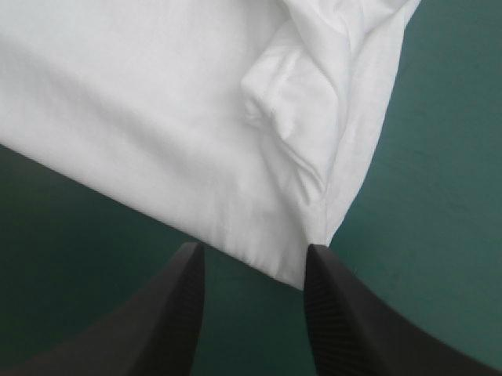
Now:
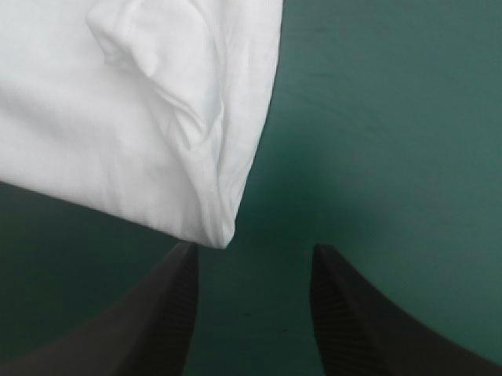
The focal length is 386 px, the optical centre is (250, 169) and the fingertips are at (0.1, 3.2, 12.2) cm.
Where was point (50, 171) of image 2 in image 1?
[168, 201]
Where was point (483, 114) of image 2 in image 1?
out of view
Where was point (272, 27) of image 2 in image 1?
[381, 107]
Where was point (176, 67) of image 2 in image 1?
[309, 135]
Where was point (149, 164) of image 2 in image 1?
[257, 209]
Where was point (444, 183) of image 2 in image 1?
out of view
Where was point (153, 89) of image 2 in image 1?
[282, 149]
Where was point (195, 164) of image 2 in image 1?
[312, 219]
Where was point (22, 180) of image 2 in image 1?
[139, 204]
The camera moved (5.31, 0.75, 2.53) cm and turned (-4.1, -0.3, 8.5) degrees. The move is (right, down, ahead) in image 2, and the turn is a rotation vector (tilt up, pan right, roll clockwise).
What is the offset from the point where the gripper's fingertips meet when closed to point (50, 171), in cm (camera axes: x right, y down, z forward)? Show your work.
Match in image 1: (168, 201)
Lens distortion: small
Without the rotation = (168, 201) rotated by (4.1, 0.3, -8.5) degrees = (174, 185)
Parallax in x = 174 - 50 = 124 px
Pixels from centre = 174 - 250 = -76 px
Depth = (focal length * move right - pixels from centre * move ahead) / parallax = (386 * 5.31 - (-76) * 2.53) / 124 = (2049.66 - (-192.28)) / 124 = 2241.94 / 124 = 18.1 cm
Right of the camera ≈ -9.2 cm
Down from the camera ≈ 0.1 cm
Offset = (right, down, depth) - fingertips = (-9.2, 0.1, 18.1) - (0.1, 3.2, 12.2) = (-9.3, -3.1, 5.9) cm
Between the fingers? no
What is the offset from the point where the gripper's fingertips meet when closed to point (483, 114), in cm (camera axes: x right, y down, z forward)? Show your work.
Match in image 1: out of view, so can't triangulate
Depth by eye ≈ 17.1 cm
Right of the camera = (x - centre x) * depth / focal length = (483 - 250) * 17.1 / 386 = 10.3 cm
Down from the camera = (y - centre y) * depth / focal length = (114 - 169) * 17.1 / 386 = -2.4 cm
Offset = (right, down, depth) - fingertips = (10.3, -2.4, 17.1) - (0.1, 3.2, 12.2) = (10.2, -5.6, 4.9) cm
Between the fingers? no
